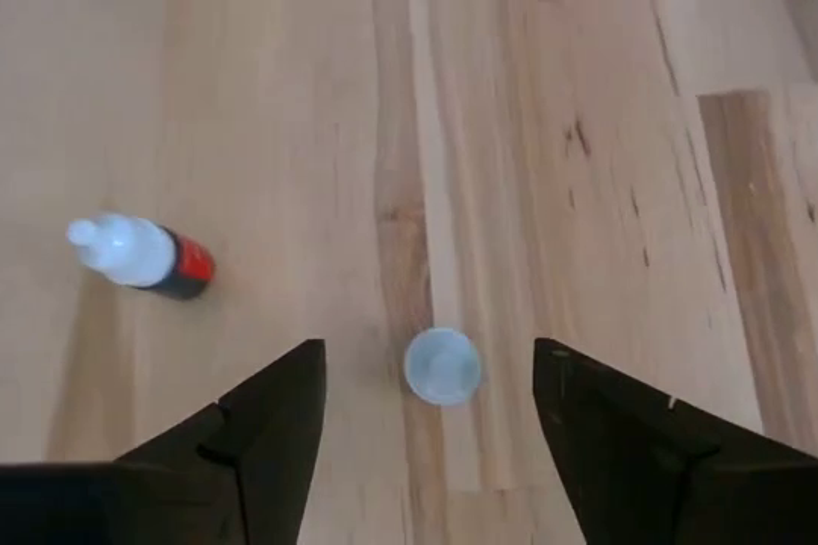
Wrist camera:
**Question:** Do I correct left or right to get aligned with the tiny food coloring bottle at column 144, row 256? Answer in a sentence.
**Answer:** Relative to the end effector, the tiny food coloring bottle at column 144, row 256 falls on the left.

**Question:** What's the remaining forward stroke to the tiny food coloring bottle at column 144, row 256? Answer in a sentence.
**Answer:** The forward distance from the fingertips along the tool axis to the tiny food coloring bottle at column 144, row 256 is 19 millimetres.

